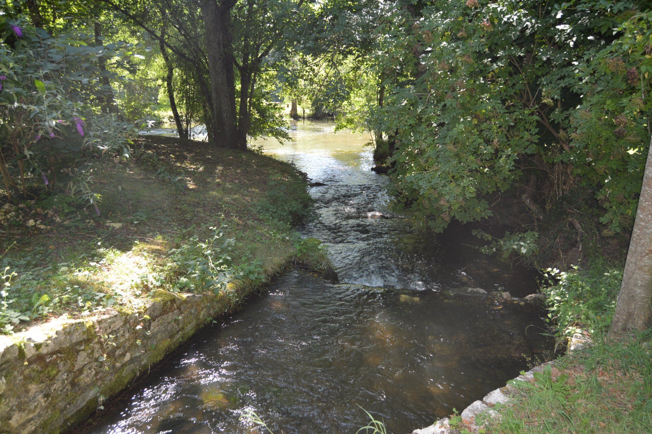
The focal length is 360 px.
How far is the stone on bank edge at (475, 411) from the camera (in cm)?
294.1
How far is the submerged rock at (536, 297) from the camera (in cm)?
554.3
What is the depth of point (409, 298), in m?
5.645
